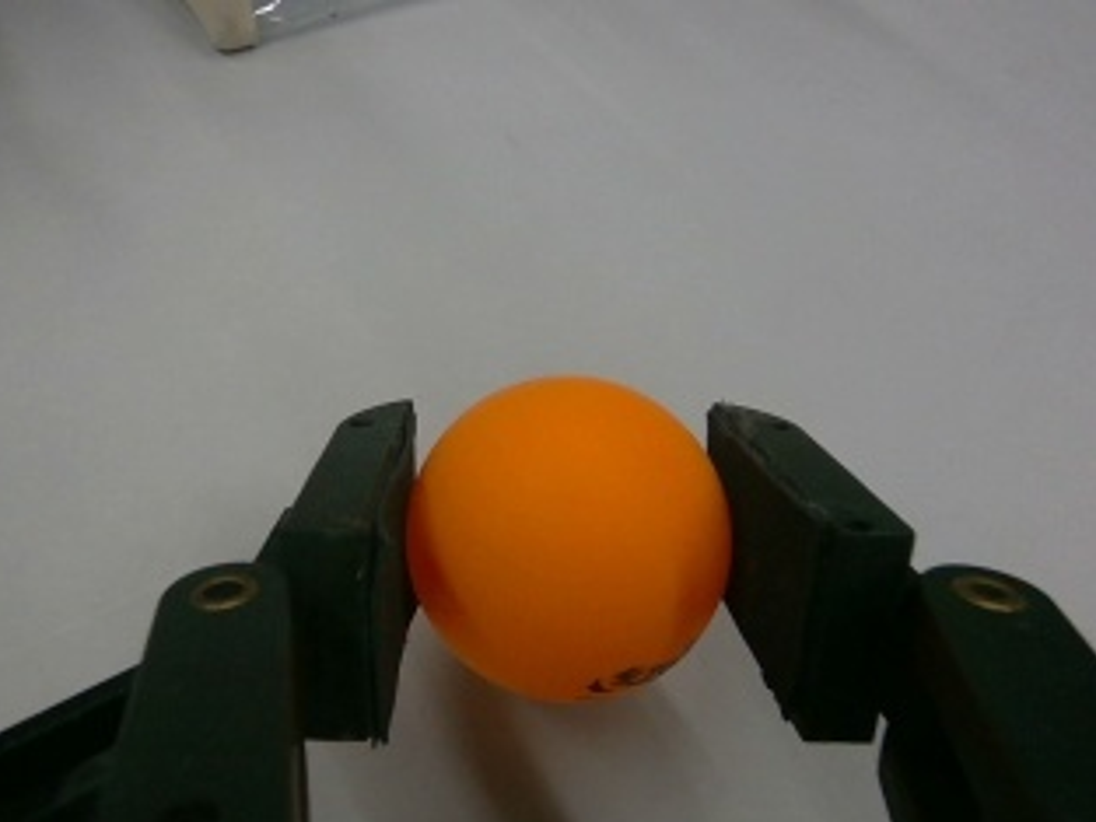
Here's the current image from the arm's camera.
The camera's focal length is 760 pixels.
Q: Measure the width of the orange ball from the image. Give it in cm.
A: 3.4 cm
